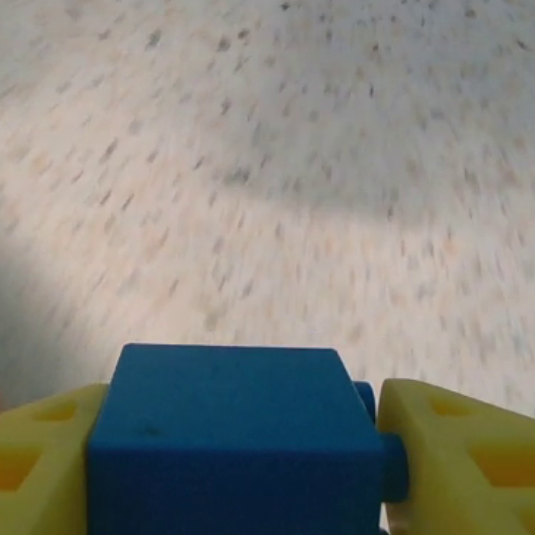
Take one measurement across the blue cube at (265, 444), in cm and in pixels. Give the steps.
Real size ≈ 4.2 cm
Endpoints: (88, 444), (400, 444)
Size in the image = 400 − 88 = 312 px
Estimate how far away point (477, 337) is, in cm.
17.3
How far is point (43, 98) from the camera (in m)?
0.169
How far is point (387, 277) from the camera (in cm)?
17.2
